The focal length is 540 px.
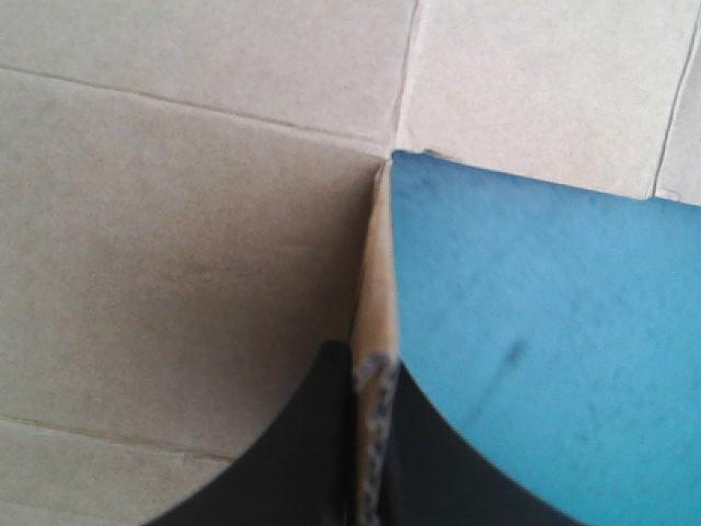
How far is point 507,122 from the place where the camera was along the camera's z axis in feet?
0.590

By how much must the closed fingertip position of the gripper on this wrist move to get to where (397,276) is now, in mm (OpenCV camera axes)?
(15, -19, 64)

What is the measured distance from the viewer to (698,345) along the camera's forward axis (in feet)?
0.678

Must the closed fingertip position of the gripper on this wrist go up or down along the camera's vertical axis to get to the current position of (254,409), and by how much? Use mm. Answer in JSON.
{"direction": "down", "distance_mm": 28}

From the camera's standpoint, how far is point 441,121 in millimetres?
178

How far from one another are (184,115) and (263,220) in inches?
1.60

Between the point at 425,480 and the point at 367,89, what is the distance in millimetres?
130

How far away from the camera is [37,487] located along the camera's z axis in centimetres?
18.7

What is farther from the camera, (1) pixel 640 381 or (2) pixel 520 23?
(1) pixel 640 381

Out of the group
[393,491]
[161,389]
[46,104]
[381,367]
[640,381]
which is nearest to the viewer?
[393,491]

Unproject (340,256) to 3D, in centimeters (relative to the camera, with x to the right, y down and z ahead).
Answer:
(-0.3, 0.7, 18.3)

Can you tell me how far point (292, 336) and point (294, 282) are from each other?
20 mm

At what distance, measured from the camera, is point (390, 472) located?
7.1 centimetres

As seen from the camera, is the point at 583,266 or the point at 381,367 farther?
the point at 583,266

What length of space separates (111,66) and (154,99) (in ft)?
0.049

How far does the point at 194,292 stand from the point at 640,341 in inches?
6.40

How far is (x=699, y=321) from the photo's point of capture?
0.670 ft

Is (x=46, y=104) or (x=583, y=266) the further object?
(x=583, y=266)

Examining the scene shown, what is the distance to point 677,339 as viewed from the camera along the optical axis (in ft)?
0.672

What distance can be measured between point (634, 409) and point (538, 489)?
48 mm

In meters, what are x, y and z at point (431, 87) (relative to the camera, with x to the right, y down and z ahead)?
(0.026, -0.048, 0.175)

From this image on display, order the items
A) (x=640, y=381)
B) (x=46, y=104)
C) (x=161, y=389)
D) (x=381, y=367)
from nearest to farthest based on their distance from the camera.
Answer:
(x=381, y=367), (x=46, y=104), (x=161, y=389), (x=640, y=381)

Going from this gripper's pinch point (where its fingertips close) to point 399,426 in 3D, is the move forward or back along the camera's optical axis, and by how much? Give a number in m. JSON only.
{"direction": "back", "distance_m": 0.039}

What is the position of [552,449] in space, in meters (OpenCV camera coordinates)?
(0.078, 0.081, 0.209)

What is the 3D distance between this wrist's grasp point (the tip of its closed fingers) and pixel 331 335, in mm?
67

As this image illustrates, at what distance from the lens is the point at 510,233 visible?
7.42 inches

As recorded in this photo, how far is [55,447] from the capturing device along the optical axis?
185 millimetres
